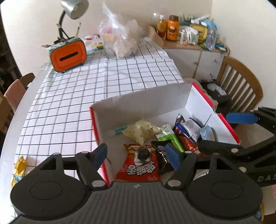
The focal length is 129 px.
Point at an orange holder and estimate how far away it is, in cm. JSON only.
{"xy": [68, 55], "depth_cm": 52.5}
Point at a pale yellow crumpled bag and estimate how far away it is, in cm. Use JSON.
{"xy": [139, 130], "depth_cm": 30.4}
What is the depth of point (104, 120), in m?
0.324
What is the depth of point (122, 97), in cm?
29.6
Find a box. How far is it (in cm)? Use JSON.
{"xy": [193, 101], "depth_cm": 35.4}
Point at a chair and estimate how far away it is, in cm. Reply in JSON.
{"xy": [241, 83], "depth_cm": 70.6}
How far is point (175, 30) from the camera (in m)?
0.697
